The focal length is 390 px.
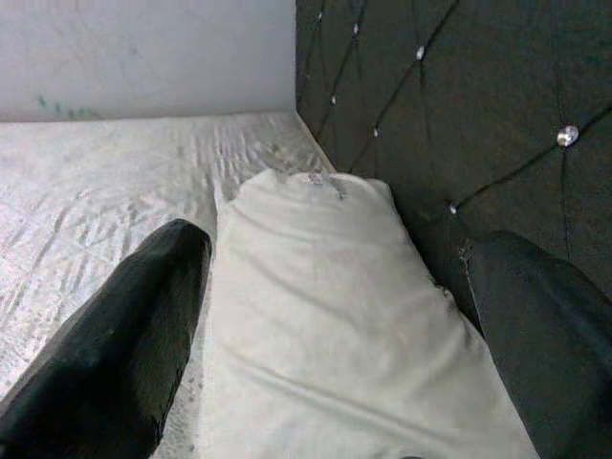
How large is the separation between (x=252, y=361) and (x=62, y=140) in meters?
1.100

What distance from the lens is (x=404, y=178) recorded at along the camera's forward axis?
0.698m

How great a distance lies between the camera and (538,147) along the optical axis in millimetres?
408

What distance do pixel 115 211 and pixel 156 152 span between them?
30.7 centimetres

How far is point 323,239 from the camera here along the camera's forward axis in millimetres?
530

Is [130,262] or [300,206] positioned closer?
[130,262]

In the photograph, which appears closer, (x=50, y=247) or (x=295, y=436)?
(x=295, y=436)

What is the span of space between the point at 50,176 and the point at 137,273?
110.0 cm

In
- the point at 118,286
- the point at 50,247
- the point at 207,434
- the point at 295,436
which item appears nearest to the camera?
the point at 118,286

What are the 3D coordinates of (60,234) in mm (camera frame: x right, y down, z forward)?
(-490, 17, 782)

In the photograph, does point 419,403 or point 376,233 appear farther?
point 376,233

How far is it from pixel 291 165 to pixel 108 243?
0.499m

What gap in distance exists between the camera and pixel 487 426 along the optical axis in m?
0.337

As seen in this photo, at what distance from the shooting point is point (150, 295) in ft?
0.221

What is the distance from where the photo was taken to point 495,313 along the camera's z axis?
89mm

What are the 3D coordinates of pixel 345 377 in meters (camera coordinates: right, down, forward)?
(0.038, 0.143, 0.370)

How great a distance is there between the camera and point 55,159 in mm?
1053

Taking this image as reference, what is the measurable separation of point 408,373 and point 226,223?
354mm

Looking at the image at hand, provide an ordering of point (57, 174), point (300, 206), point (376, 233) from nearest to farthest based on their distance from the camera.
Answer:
1. point (376, 233)
2. point (300, 206)
3. point (57, 174)

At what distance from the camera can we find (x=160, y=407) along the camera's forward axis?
0.242 ft

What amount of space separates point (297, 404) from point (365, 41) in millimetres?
686

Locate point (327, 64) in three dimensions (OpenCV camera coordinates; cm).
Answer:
(5.7, -42.4, 102.3)

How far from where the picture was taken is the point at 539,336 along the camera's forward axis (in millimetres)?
73
